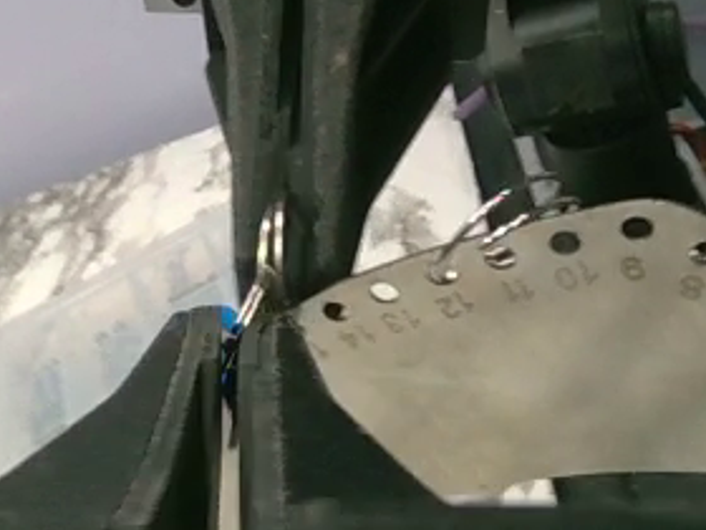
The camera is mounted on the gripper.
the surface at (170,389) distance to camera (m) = 0.108
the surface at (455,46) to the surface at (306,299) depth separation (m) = 0.052
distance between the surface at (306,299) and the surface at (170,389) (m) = 0.054
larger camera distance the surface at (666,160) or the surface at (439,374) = surface at (666,160)
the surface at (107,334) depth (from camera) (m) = 0.621
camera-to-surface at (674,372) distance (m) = 0.145
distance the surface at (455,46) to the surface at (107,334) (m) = 0.455
